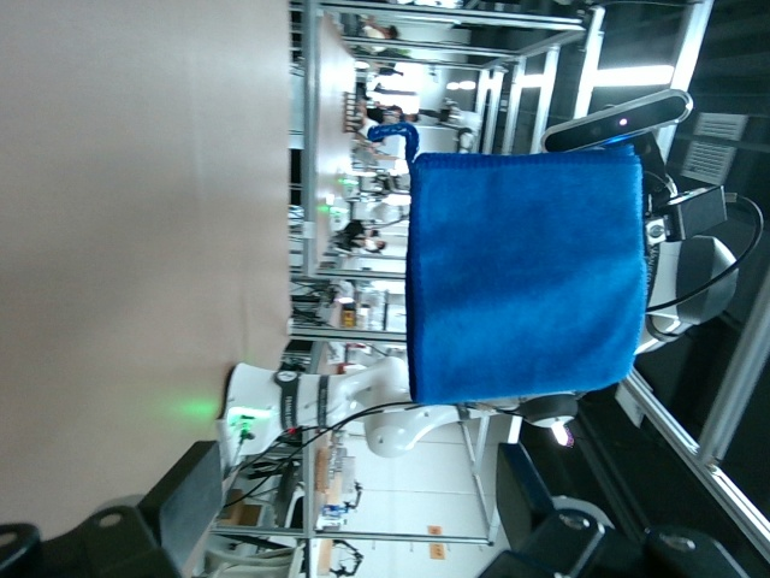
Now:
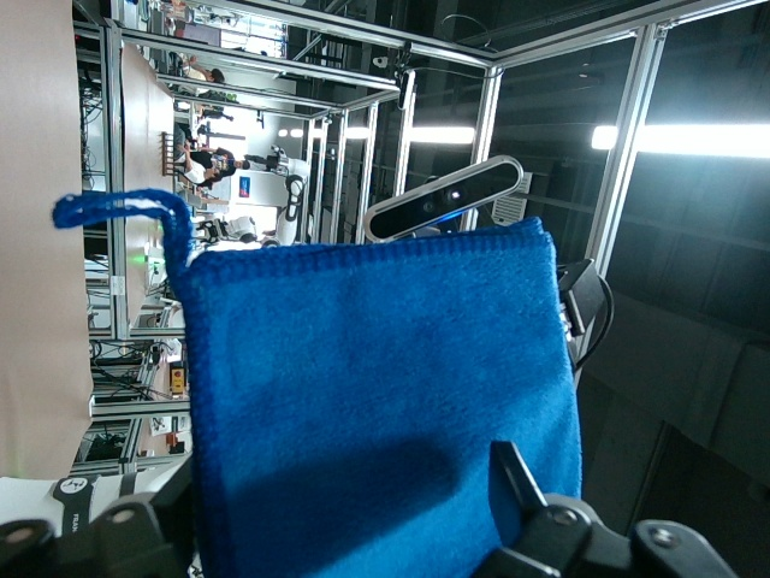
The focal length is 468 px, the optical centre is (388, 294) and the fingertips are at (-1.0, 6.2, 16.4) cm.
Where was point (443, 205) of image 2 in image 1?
[610, 130]
